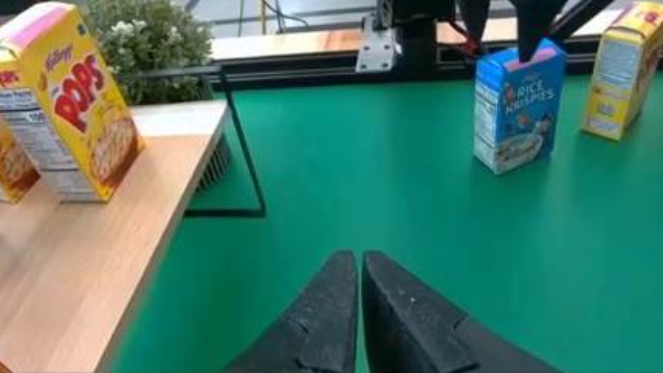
I'm trying to tell which is farther from the camera, the spot at (403, 16) or the spot at (363, 37).
1) the spot at (403, 16) 2) the spot at (363, 37)
Answer: 2)
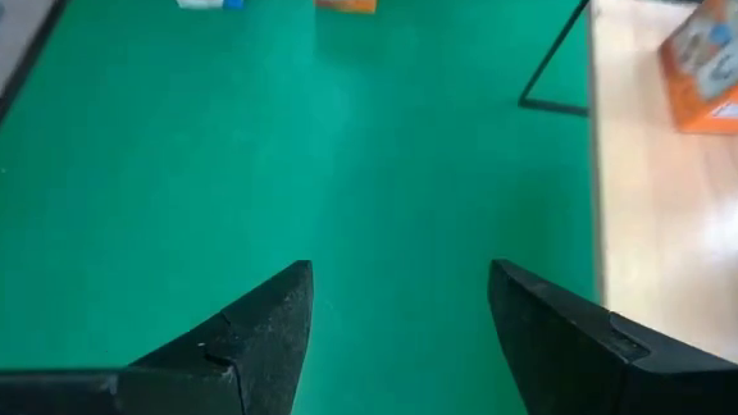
I'm trying to tell which is farther from the camera, the spot at (734, 158) or the spot at (213, 309).
1) the spot at (734, 158) 2) the spot at (213, 309)
Answer: 2)
